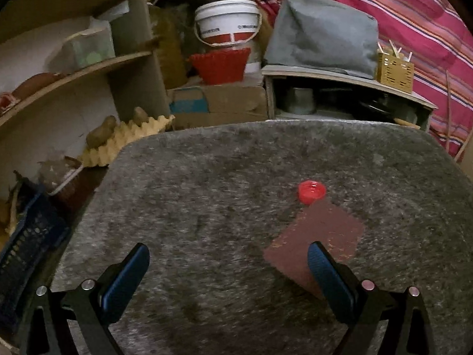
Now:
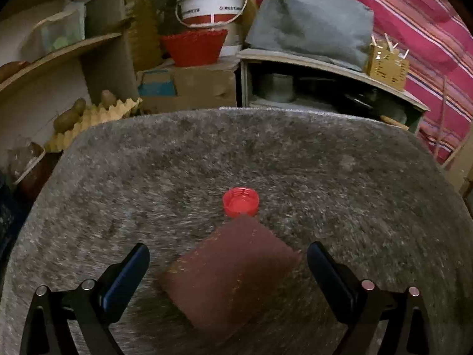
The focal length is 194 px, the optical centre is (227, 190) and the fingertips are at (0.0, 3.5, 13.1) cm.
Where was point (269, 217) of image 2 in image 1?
[333, 202]
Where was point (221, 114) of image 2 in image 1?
[273, 125]
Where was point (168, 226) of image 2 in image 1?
[256, 215]
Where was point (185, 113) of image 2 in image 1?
[239, 125]
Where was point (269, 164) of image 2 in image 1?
[322, 164]
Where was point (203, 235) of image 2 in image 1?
[288, 219]
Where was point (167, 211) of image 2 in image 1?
[251, 204]
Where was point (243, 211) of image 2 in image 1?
[316, 197]
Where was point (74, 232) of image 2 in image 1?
[153, 230]
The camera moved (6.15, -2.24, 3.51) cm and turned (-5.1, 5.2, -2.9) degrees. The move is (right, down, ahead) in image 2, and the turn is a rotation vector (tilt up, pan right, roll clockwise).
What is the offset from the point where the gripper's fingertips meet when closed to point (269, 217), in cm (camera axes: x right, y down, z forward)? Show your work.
Same point in image 1: (333, 202)
Lens distortion: too large to triangulate
Depth by eye: about 16.3 cm
Right of the camera = (x - centre x) * depth / focal length = (269 - 227) * 16.3 / 194 = 3.5 cm
Down from the camera = (y - centre y) * depth / focal length = (217 - 190) * 16.3 / 194 = 2.3 cm
Offset = (right, down, depth) - fingertips = (3.5, 2.3, 16.3) - (0.0, 3.5, 13.1) = (3.5, -1.2, 3.2) cm
If I closed now, would that point be between the fingertips? no
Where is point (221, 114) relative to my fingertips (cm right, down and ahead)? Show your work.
Same point in image 1: (273, 125)
Lens distortion: small
With the camera's turn undone = (273, 125) rotated by (5.1, -5.2, 2.9) degrees = (260, 109)
Disparity in x = 260 - 221 = 39 px
Pixels from centre = 260 - 227 = 33 px
Depth = (focal length * move right - pixels from centre * move ahead) / disparity = (194 * 6.15 - 33 * 3.51) / 39 = (1193.1 - 115.83) / 39 = 1077.27 / 39 = 27.6 cm
Right of the camera: about -0.8 cm
Down from the camera: about -11.4 cm
Offset = (right, down, depth) - fingertips = (-0.8, -11.4, 27.6) - (0.0, 3.5, 13.1) = (-0.8, -14.9, 14.5) cm
If I closed now, would that point be between the fingertips? no
